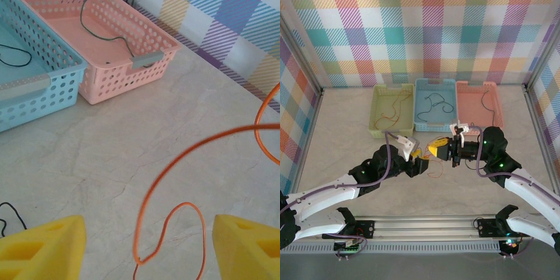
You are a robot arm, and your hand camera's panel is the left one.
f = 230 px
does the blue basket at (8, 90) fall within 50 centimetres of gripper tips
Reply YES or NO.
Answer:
YES
